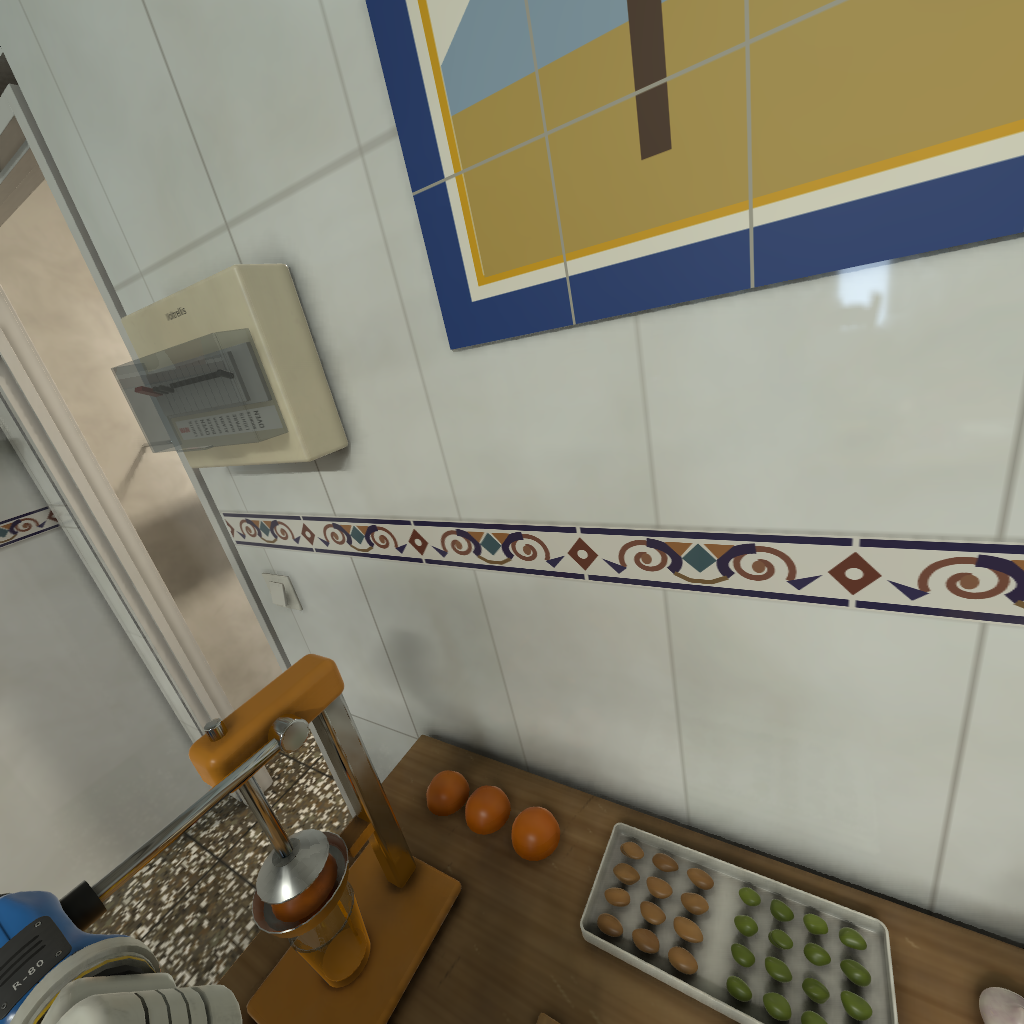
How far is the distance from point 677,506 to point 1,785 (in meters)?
2.15

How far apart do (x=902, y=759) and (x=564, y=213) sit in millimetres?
615

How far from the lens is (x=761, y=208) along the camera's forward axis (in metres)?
0.35

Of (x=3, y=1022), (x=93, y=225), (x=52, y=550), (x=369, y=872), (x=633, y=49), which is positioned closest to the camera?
(x=3, y=1022)

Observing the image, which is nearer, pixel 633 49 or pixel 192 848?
pixel 633 49

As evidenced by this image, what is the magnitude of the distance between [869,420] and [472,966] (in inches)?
28.25

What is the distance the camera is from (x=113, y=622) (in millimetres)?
1679

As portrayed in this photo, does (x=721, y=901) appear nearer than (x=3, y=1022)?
No

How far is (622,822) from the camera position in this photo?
2.240 feet

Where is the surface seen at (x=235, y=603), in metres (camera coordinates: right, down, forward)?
(-1.180, 0.391, 2.035)

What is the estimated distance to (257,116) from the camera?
0.53 meters

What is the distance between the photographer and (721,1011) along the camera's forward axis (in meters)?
0.48

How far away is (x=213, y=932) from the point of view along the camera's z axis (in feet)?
4.86

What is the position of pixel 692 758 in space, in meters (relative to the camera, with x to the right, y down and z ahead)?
(0.233, 0.318, 0.614)

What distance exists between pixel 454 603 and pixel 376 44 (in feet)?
2.08

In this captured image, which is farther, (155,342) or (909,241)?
(155,342)

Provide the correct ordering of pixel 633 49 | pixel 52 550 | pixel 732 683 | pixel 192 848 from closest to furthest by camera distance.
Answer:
pixel 633 49 → pixel 732 683 → pixel 52 550 → pixel 192 848

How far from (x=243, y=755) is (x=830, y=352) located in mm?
614

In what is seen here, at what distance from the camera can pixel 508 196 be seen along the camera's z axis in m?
0.43

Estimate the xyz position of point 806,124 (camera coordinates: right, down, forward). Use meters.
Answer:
(0.196, -0.258, 0.317)

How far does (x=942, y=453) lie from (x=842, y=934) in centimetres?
51.8

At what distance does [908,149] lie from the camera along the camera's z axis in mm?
300

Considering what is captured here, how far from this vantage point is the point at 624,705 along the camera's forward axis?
0.64 m
